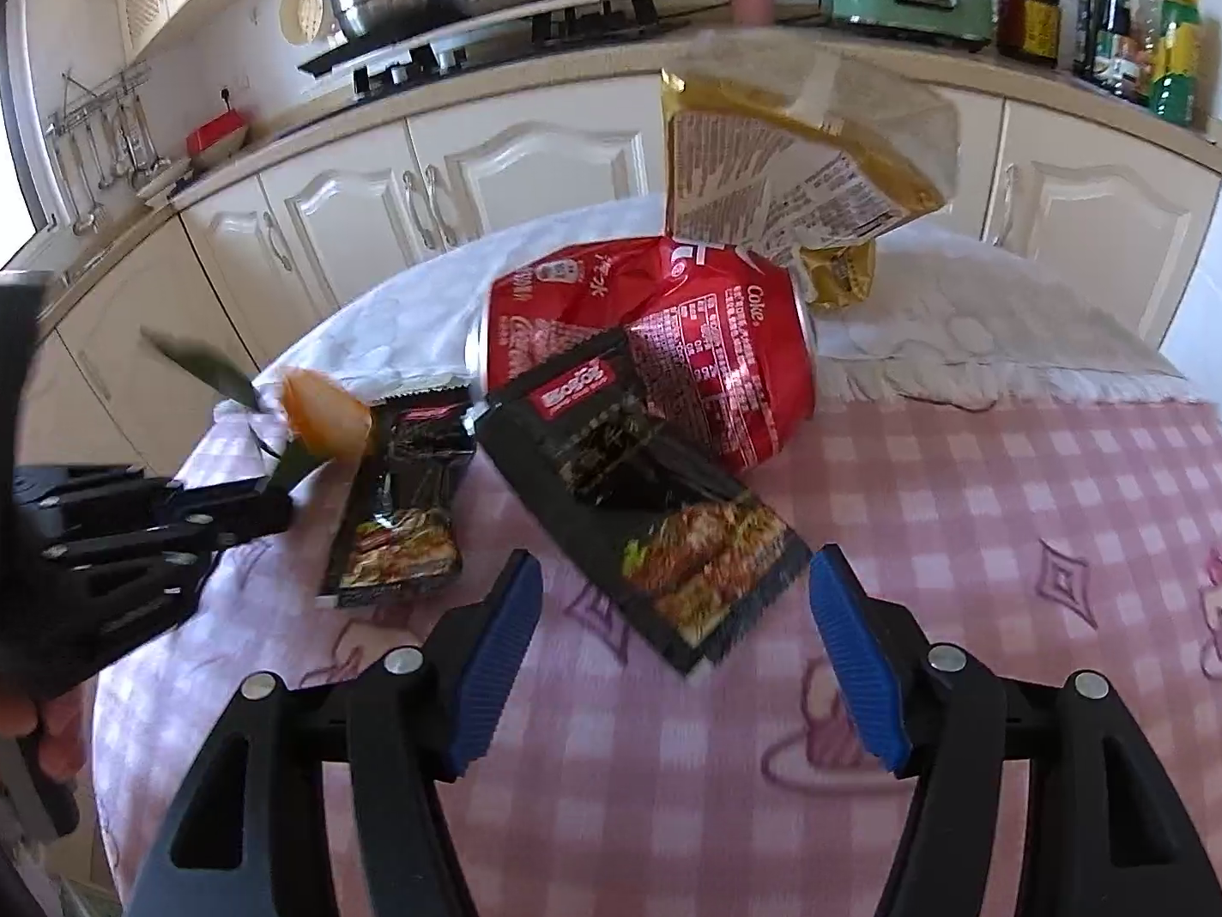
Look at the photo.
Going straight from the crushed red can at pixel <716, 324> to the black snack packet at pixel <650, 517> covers 2.3 inches.
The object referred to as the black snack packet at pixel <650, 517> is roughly 3.7 inches long.
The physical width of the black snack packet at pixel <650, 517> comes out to 1.9 inches.
